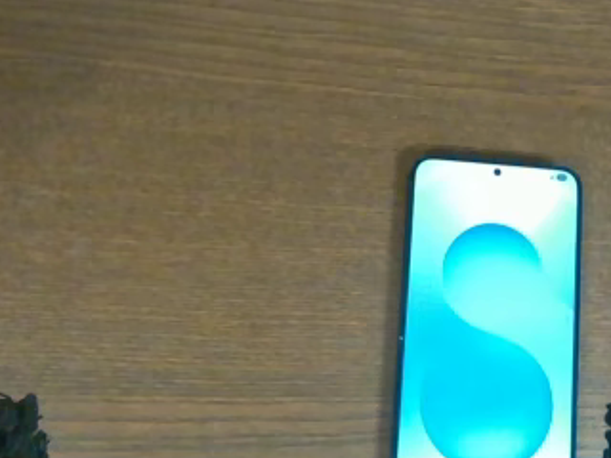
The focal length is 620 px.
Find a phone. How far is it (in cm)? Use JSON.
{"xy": [485, 394], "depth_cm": 25.8}
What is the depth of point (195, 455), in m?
0.255
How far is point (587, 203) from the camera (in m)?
0.283
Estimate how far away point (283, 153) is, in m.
0.278
